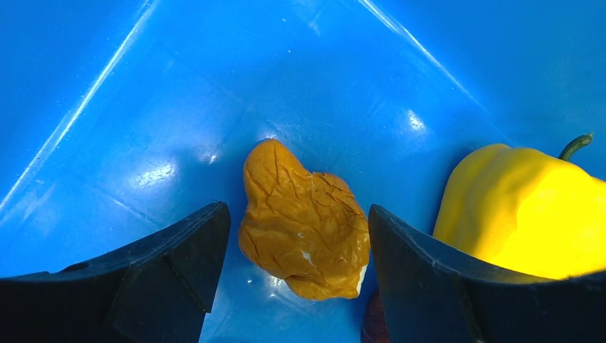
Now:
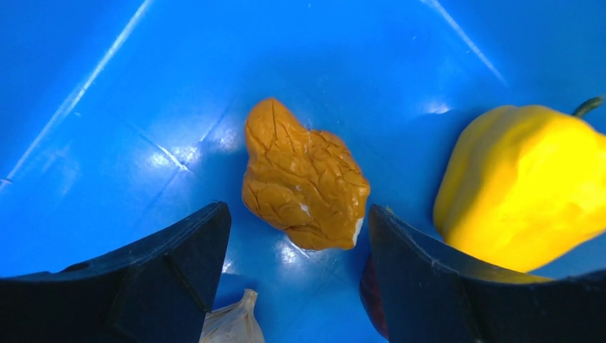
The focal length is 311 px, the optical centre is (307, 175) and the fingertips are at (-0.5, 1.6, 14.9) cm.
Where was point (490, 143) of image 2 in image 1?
[485, 188]
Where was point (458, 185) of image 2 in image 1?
[454, 230]
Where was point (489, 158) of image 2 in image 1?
[486, 205]
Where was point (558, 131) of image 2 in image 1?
[555, 179]
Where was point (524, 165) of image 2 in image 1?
[523, 214]
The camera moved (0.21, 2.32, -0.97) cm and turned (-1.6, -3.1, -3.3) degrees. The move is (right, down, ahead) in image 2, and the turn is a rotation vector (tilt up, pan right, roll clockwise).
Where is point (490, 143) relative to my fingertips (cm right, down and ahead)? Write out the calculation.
In image 1: (485, 188)
Lens distortion: small
Without the rotation = (485, 188) rotated by (1.6, 3.1, 3.3) degrees = (507, 191)
Parallax in y = 191 - 143 = 48 px
Pixels from centre = 191 - 175 = 16 px
Depth = (focal length · move down - pixels from centre · move ahead) / parallax = (311 · 2.32 - 16 · (-0.97)) / 48 = (721.52 - (-15.52)) / 48 = 737.04 / 48 = 15.4 cm
Right of the camera = (x - centre x) · depth / focal length = (490 - 307) · 15.4 / 311 = 9.1 cm
Down from the camera = (y - centre y) · depth / focal length = (143 - 175) · 15.4 / 311 = -1.6 cm
From the fingertips = (right, down, depth) - fingertips = (9.1, -1.6, 15.4) - (-0.5, 1.6, 14.9) = (9.6, -3.2, 0.5) cm
Would the fingertips close on that exact spot? no
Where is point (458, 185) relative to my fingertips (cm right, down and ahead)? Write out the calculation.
In image 1: (454, 230)
Lens distortion: small
Without the rotation = (454, 230) rotated by (1.6, 3.1, 3.3) degrees = (471, 231)
Parallax in y = 231 - 185 = 46 px
Pixels from centre = 231 - 175 = 56 px
Depth = (focal length · move down - pixels from centre · move ahead) / parallax = (311 · 2.32 - 56 · (-0.97)) / 46 = (721.52 - (-54.32)) / 46 = 775.84 / 46 = 16.9 cm
Right of the camera = (x - centre x) · depth / focal length = (458 - 307) · 16.9 / 311 = 8.2 cm
Down from the camera = (y - centre y) · depth / focal length = (185 - 175) · 16.9 / 311 = 0.5 cm
From the fingertips = (right, down, depth) - fingertips = (8.2, 0.5, 16.9) - (-0.5, 1.6, 14.9) = (8.7, -1.1, 2.0) cm
Would the fingertips close on that exact spot? no
